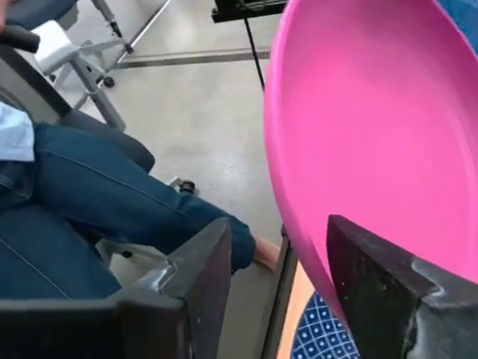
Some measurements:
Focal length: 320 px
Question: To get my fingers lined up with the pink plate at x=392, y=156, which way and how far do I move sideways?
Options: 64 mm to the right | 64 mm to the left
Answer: 64 mm to the right

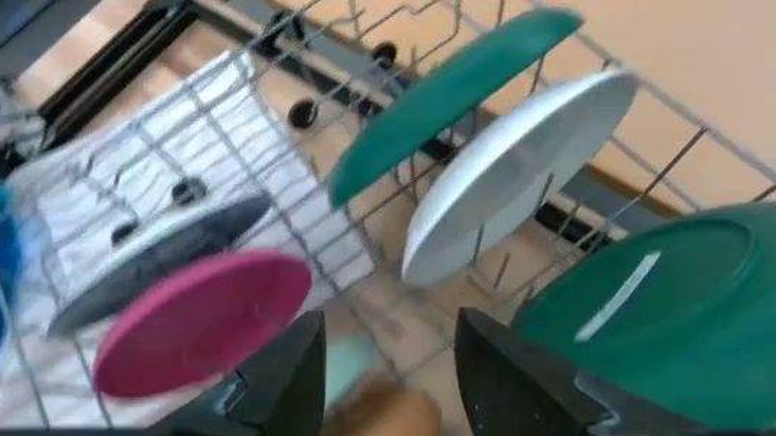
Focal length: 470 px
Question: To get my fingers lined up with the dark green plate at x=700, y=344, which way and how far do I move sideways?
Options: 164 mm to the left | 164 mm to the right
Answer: 164 mm to the right

